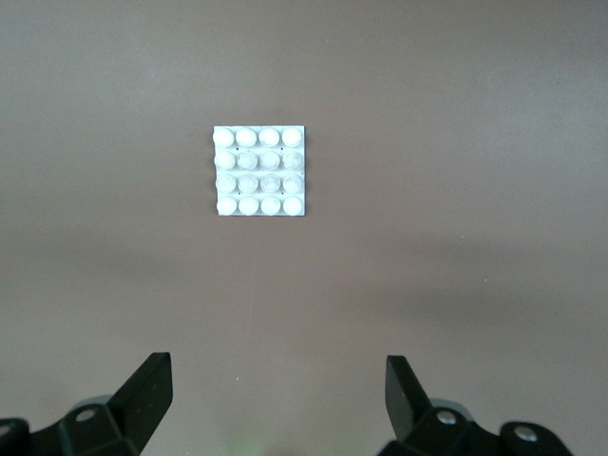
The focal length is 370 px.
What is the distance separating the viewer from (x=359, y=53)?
495 mm

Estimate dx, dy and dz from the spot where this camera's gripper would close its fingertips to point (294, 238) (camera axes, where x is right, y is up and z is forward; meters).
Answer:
(-0.008, 0.045, 0.394)

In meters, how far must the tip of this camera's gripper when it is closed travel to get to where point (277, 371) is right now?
0.481

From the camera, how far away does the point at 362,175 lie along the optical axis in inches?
20.95

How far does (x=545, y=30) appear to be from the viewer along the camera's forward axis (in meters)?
0.480

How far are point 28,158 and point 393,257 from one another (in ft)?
1.866

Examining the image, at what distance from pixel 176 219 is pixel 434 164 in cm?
39.0

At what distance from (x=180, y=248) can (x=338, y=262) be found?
0.806 feet

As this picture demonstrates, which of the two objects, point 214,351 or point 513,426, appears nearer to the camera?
point 513,426

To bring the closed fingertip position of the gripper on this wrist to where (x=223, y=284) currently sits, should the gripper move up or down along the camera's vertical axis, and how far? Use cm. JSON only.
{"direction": "down", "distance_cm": 2.7}

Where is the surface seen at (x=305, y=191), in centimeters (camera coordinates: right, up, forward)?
(-0.1, 5.6, 54.1)

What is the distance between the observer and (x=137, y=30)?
1.637ft

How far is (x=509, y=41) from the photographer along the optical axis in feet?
1.589

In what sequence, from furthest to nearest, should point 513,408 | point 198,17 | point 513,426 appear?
point 513,408
point 198,17
point 513,426

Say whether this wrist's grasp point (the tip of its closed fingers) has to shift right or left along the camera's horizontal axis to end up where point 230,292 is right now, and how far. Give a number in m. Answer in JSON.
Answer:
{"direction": "left", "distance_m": 0.109}

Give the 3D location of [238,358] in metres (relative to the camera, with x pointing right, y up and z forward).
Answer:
(-0.112, -0.214, 0.607)

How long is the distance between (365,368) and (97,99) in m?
0.578

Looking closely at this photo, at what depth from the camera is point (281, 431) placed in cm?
63.6

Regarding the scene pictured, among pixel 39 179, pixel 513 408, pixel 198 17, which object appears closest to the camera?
pixel 198 17

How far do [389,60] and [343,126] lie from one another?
10.6cm

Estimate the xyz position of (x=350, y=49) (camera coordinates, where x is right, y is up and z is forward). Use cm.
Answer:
(5.9, 24.3, 49.4)

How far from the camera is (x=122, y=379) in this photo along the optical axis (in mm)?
624

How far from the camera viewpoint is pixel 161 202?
21.74 inches

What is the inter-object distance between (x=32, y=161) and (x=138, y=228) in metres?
0.183

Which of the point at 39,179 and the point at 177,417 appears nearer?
the point at 39,179

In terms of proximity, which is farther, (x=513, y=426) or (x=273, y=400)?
(x=273, y=400)

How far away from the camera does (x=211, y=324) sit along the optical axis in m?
0.595
